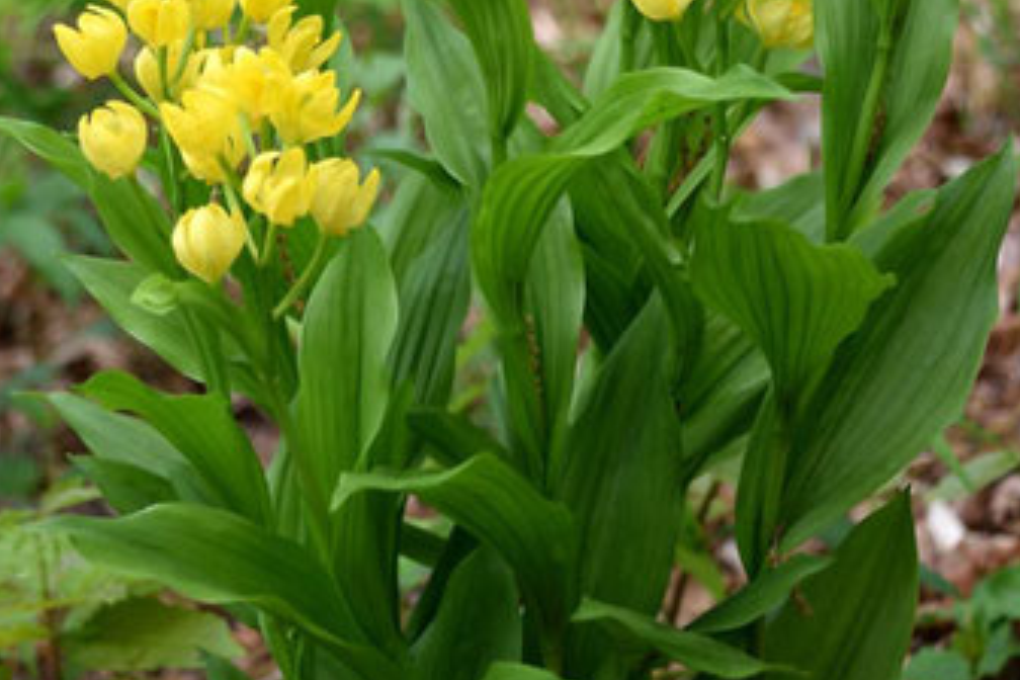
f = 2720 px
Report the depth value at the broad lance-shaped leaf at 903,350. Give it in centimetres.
63.3 cm

